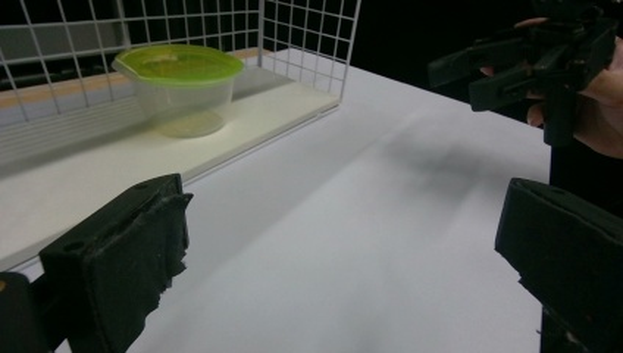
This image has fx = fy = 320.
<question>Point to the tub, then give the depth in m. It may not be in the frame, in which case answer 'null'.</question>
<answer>(181, 88), 0.264 m</answer>
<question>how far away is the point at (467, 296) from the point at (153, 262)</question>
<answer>0.211 m</answer>
